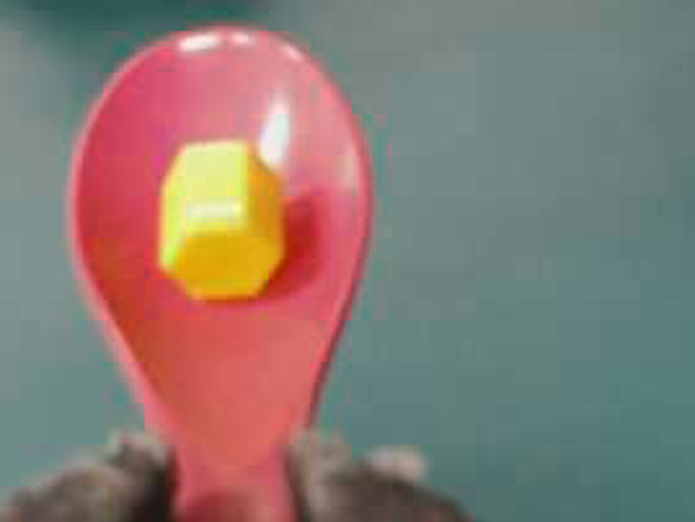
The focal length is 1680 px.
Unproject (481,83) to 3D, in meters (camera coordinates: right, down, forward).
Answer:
(0.043, -0.057, 0.552)

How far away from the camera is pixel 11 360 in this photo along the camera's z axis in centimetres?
49.7

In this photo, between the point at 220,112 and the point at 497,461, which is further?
the point at 497,461

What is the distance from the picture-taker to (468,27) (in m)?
0.571

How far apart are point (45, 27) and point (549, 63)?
175mm

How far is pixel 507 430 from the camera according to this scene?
0.467 meters

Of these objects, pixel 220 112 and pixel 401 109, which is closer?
pixel 220 112

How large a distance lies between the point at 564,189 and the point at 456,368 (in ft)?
0.243

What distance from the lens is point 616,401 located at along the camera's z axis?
0.470 meters

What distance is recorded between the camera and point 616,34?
56.1cm

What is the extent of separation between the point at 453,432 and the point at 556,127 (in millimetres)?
119

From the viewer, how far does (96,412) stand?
0.482 m

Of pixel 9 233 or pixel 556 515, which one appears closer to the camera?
pixel 556 515

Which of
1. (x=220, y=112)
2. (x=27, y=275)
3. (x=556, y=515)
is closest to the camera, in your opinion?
(x=220, y=112)

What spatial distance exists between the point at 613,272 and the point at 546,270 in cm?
1.9

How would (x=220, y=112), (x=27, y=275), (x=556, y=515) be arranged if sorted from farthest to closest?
(x=27, y=275) > (x=556, y=515) > (x=220, y=112)

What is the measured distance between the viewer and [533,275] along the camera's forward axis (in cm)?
50.1

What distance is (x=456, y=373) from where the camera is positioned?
1.576ft

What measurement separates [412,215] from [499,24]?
8.7 cm

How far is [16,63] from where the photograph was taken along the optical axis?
0.580 meters

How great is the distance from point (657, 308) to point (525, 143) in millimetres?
76

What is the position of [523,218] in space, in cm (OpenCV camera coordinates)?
(5.3, -1.3, 51.5)

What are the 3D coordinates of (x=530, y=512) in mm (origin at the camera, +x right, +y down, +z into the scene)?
(49, 68, 451)
